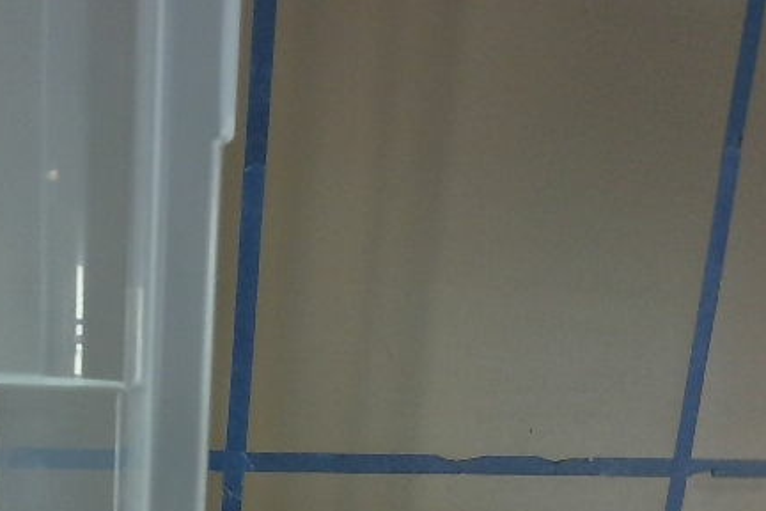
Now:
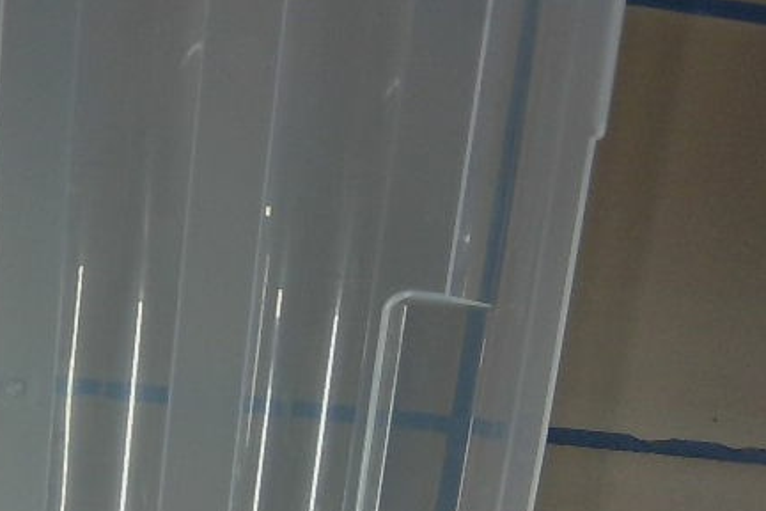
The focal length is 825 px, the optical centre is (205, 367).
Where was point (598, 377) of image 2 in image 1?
[394, 392]
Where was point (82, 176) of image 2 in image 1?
out of view
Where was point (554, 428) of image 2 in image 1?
[348, 455]
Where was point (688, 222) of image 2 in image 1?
[485, 206]
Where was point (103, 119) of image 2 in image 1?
out of view
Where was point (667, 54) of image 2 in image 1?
[446, 6]
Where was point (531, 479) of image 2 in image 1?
out of view
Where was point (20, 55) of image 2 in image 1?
out of view
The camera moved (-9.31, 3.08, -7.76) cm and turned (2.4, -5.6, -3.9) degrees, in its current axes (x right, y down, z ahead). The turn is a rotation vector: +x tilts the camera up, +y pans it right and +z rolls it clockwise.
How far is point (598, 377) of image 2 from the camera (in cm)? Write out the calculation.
In image 1: (394, 392)
Lens distortion: small
Corrected for the turn = (394, 392) rotated by (-2.4, 5.6, 3.9) degrees = (478, 444)
Shift in x = 478 - 598 = -120 px
Pixels from centre = 478 - 205 = 273 px
Depth = (focal length * move right - pixels from centre * move ahead) / shift = (825 * (-9.31) - 273 * (-7.76)) / (-120) = (-7680.75 - (-2118.48)) / (-120) = -5562.27 / (-120) = 46.4 cm
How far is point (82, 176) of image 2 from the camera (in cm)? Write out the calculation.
In image 1: out of view, so can't triangulate
Estimated depth ~ 43.2 cm
